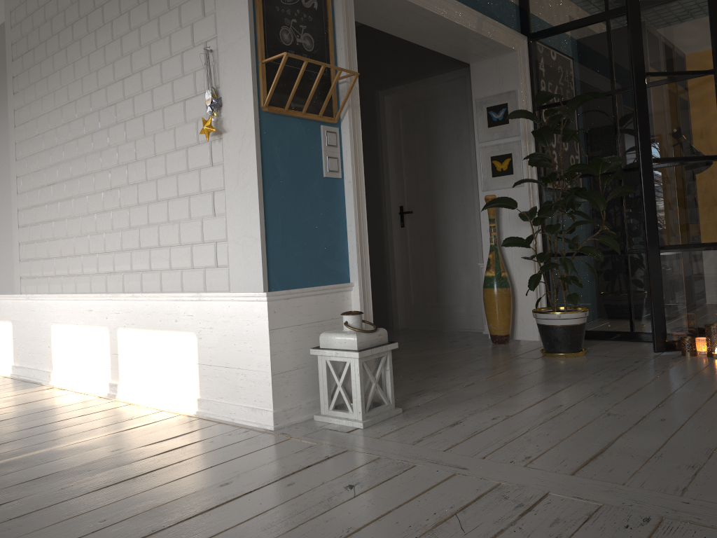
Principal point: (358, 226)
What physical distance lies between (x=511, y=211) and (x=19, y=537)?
388cm

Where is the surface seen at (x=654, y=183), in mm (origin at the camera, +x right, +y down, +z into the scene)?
(1866, -274, 3909)

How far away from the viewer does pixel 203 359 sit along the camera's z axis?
3029mm

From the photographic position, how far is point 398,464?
215 centimetres

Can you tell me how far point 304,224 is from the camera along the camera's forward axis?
9.62 ft

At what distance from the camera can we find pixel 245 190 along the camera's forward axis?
2.78 m

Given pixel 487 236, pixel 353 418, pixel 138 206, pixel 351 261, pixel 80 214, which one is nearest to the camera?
pixel 353 418

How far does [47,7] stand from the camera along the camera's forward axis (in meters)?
4.08

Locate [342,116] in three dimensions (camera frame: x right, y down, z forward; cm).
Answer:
(-8, -56, 318)

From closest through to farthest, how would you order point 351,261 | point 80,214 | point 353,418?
point 353,418, point 351,261, point 80,214

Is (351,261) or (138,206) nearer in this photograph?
(351,261)

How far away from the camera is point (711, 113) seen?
3.98m

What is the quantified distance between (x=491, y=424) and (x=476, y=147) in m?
2.88

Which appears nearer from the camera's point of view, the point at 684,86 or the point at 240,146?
the point at 240,146

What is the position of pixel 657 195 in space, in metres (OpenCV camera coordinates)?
(1.89, -0.20, 3.92)

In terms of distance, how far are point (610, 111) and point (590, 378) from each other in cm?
211

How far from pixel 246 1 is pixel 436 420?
2.02m

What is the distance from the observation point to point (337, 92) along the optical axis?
319 cm

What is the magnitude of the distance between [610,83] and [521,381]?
2.38 metres

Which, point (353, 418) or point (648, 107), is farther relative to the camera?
point (648, 107)

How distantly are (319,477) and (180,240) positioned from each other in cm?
150

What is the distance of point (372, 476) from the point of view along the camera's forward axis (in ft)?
6.73

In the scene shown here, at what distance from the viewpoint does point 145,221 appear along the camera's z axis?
3314mm
